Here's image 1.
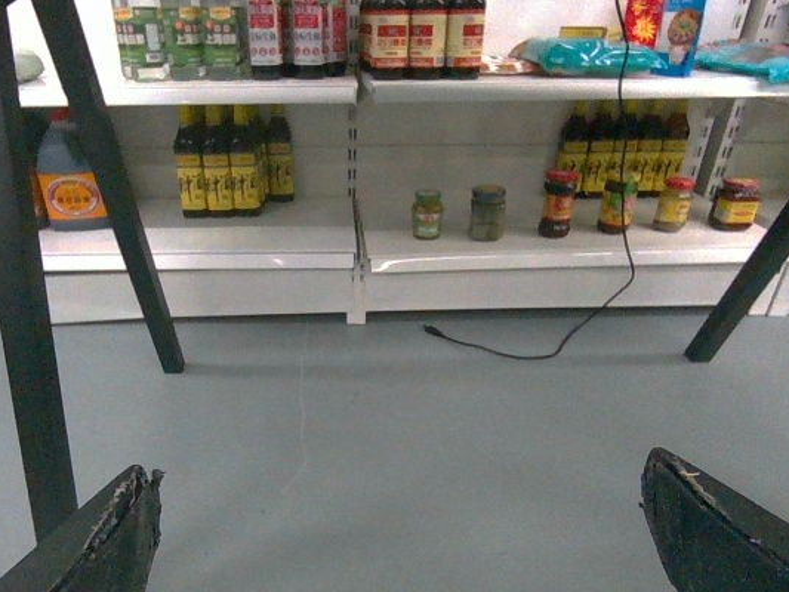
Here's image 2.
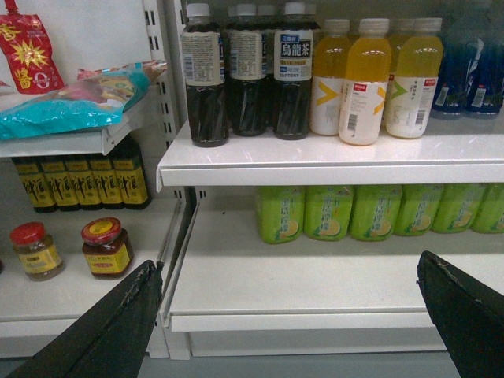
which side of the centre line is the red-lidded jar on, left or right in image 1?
right
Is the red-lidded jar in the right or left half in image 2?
left
